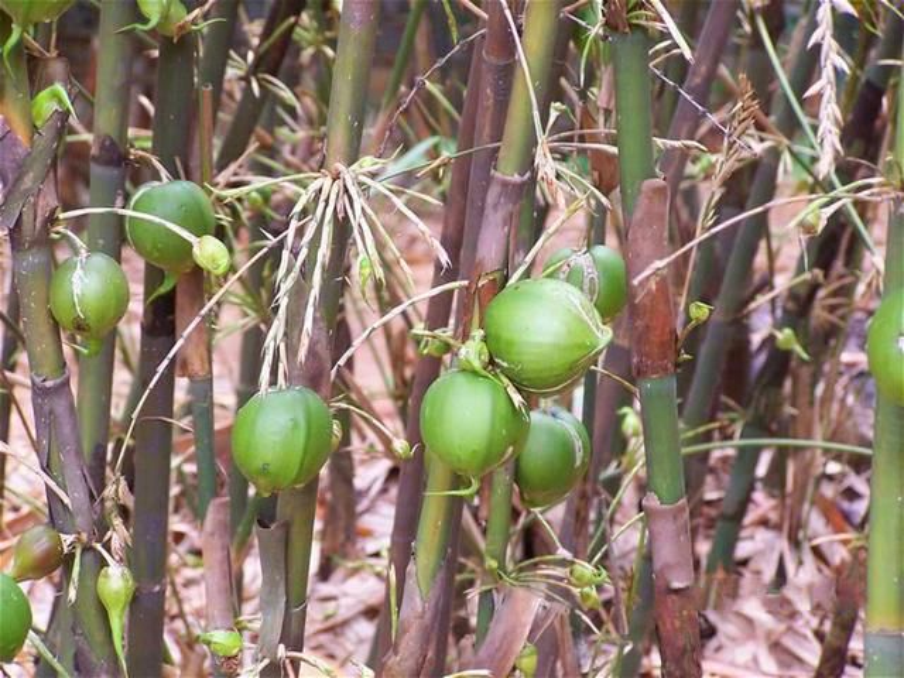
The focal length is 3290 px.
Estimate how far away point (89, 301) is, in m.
1.272
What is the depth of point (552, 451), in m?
1.313
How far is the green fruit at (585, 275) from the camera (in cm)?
131.8
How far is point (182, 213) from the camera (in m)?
1.345
